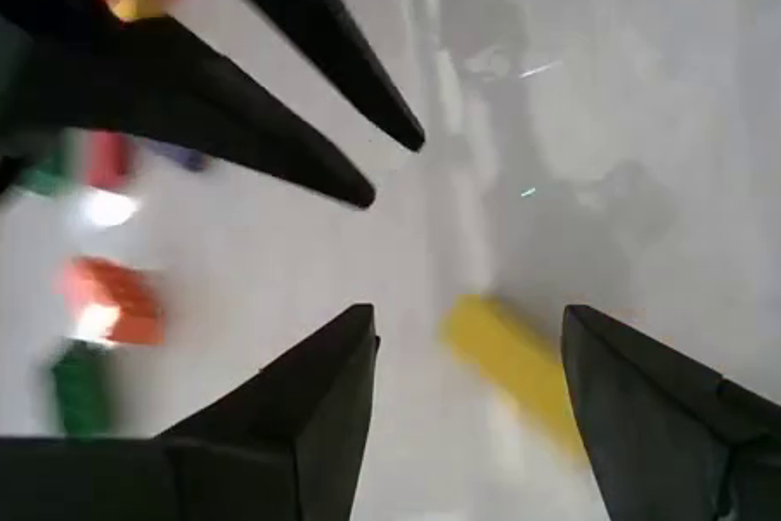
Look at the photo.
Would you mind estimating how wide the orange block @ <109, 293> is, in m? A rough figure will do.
0.05 m.
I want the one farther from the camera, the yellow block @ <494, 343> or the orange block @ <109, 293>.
The orange block.
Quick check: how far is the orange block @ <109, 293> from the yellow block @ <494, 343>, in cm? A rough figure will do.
23 cm.
